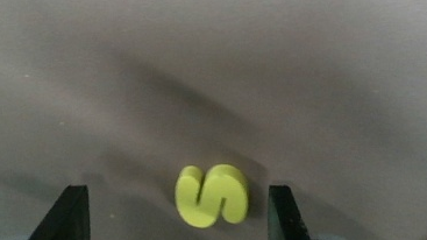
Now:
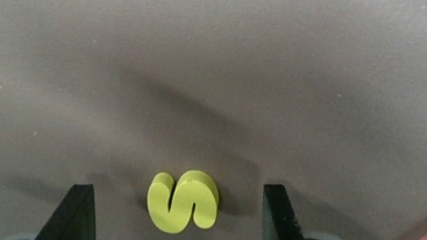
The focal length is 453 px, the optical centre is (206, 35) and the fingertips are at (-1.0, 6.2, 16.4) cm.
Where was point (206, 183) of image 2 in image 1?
[236, 177]
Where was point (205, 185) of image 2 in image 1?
[235, 180]
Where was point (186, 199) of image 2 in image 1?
[215, 193]
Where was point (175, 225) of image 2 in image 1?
[203, 219]
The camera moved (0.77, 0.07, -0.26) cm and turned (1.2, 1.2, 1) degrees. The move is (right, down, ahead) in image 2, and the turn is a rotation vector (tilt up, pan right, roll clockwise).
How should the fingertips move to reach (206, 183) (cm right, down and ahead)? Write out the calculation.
In image 1: (236, 177)
Lens distortion: small
With the camera's turn undone = (236, 177) rotated by (-1.2, -1.2, -1) degrees = (229, 187)
Shift in x = 229 − 206 = 23 px
Pixels from centre = 229 − 206 = 23 px
Depth = (focal length × move right − pixels from centre × move ahead) ÷ shift = (453 × 0.77 − 23 × (-0.26)) ÷ 23 = (348.81 − (-5.98)) ÷ 23 = 354.79 ÷ 23 = 15.4 cm
Right of the camera = (x − centre x) × depth ÷ focal length = (206 − 206) × 15.4 ÷ 453 = 0.0 cm
Down from the camera = (y − centre y) × depth ÷ focal length = (183 − 35) × 15.4 ÷ 453 = 5.0 cm
Offset = (right, down, depth) − fingertips = (0.0, 5.0, 15.4) − (-1.0, 6.2, 16.4) = (1.0, -1.2, -1.0) cm
Is that point where the fingertips would close? maybe
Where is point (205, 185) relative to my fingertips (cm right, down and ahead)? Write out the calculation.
In image 1: (235, 180)
Lens distortion: small
With the camera's turn undone = (235, 180) rotated by (-1.2, -1.2, -1) degrees = (228, 190)
Shift in x = 228 − 205 = 23 px
Pixels from centre = 228 − 206 = 22 px
Depth = (focal length × move right − pixels from centre × move ahead) ÷ shift = (453 × 0.77 − 22 × (-0.26)) ÷ 23 = (348.81 − (-5.72)) ÷ 23 = 354.53 ÷ 23 = 15.4 cm
Right of the camera = (x − centre x) × depth ÷ focal length = (205 − 206) × 15.4 ÷ 453 = 0.0 cm
Down from the camera = (y − centre y) × depth ÷ focal length = (185 − 35) × 15.4 ÷ 453 = 5.1 cm
Offset = (right, down, depth) − fingertips = (0.0, 5.1, 15.4) − (-1.0, 6.2, 16.4) = (1.0, -1.1, -1.0) cm
Is that point where the fingertips would close? maybe
